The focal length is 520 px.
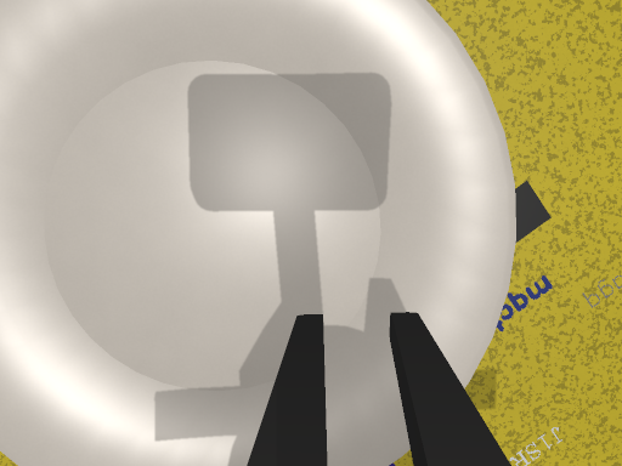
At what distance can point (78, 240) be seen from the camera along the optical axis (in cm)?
18.3

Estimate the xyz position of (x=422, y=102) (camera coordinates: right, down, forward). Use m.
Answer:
(0.038, -0.044, 0.175)

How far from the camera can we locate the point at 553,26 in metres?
0.19

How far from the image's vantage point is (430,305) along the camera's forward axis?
0.19 m

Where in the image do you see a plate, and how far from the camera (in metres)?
[236, 220], 0.185 metres

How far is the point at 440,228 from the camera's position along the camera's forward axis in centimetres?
18.3

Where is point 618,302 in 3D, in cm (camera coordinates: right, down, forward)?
(12.1, 2.7, 20.3)

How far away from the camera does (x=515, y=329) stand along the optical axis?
0.662ft

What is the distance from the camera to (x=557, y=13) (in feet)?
0.61

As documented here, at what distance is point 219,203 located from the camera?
18.4cm

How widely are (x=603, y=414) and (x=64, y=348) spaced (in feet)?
0.69

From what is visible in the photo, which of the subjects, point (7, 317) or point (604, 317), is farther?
point (604, 317)

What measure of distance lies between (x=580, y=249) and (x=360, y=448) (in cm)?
11.3

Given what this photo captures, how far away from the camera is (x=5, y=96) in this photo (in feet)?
0.55

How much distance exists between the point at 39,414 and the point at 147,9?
0.14 metres

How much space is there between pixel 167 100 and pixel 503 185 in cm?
11.9

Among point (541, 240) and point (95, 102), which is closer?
point (95, 102)
